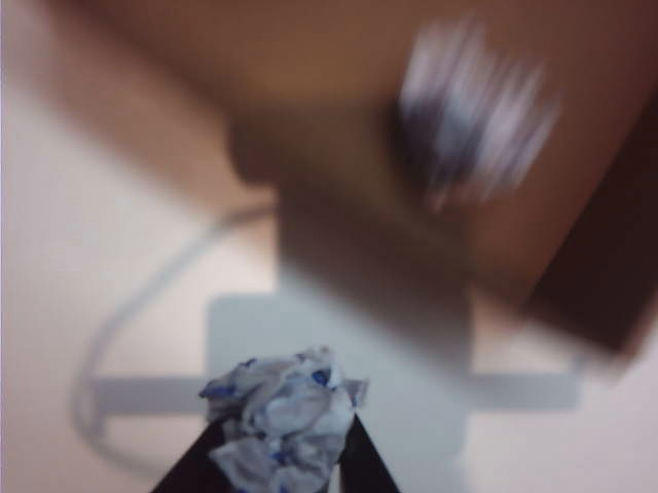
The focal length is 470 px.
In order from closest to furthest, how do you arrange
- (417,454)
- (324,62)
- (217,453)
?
(217,453), (324,62), (417,454)

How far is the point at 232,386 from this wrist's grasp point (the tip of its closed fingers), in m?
0.01

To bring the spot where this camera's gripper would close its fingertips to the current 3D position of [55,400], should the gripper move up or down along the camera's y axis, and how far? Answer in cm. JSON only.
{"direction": "down", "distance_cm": 2.1}

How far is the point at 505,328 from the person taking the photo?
0.18 metres

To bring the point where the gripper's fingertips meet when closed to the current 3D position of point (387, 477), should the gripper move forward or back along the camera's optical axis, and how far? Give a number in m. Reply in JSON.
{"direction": "back", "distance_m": 0.018}

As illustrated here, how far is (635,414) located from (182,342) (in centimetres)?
17.7

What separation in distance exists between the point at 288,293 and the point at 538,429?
111 mm

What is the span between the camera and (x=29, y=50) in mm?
159

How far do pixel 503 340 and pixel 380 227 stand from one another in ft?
0.21

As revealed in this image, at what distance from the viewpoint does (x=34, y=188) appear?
0.17m

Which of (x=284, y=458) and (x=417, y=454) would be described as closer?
(x=284, y=458)

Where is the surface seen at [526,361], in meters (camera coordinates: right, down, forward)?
(0.074, 0.044, 0.180)

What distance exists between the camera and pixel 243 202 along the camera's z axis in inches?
6.66

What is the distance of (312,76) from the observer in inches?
6.39

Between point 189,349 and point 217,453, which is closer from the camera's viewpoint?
point 217,453

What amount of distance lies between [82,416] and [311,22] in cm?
16.5

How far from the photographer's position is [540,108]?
16.7cm

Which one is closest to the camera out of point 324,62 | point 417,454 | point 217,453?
point 217,453

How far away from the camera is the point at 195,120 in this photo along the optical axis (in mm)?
164

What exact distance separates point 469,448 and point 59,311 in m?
0.16

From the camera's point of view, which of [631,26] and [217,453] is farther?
[631,26]

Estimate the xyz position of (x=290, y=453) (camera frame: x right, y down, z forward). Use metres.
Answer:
(-0.008, 0.039, 0.087)

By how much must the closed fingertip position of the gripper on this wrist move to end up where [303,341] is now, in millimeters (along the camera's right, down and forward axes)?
(-3, -1, 80)

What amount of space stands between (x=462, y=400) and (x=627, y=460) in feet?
0.24

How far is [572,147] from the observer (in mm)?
169

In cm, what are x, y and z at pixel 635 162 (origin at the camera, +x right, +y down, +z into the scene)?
(10.1, -2.8, 15.8)

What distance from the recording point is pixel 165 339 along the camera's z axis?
0.17m
